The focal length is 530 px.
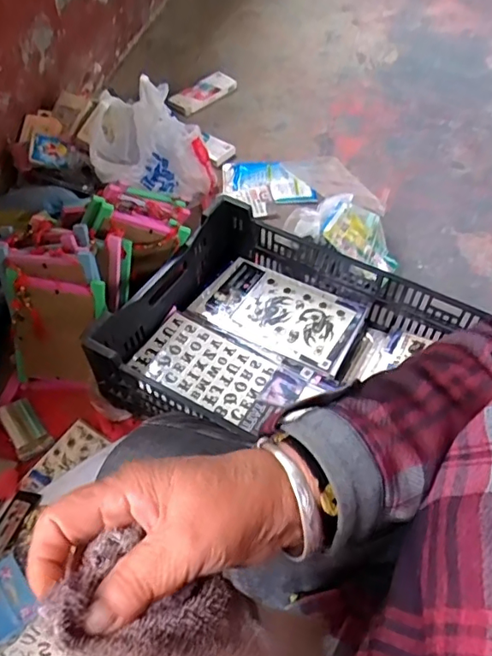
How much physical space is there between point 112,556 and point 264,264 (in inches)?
33.60

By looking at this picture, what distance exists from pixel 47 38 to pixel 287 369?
1.060 metres

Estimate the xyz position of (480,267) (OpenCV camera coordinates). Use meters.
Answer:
(0.516, -0.134, 1.156)

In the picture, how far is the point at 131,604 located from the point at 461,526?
5.95 inches

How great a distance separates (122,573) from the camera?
0.228 meters

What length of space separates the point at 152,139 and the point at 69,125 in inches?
11.35

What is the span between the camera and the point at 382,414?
289 mm

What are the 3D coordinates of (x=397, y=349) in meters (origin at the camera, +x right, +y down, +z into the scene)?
(0.267, 0.038, 0.926)

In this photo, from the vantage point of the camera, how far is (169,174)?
1.221 m

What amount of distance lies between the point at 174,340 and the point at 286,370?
205 mm

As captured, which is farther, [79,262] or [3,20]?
[3,20]

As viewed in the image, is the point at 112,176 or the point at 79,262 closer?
the point at 79,262

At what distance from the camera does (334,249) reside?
1.041 m

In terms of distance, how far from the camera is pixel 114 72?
1758 millimetres

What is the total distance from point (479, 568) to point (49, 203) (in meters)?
1.016

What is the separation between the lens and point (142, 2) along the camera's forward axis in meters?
1.883

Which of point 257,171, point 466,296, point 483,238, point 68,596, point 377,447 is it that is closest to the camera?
point 68,596

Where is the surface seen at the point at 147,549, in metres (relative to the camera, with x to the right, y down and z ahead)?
(-0.043, 0.097, 0.229)

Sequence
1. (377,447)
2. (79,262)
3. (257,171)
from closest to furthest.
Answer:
(377,447) < (79,262) < (257,171)

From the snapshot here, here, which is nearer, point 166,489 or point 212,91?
point 166,489

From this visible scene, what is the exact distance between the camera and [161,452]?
418 mm

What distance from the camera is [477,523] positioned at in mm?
236

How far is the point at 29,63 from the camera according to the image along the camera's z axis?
125.7cm
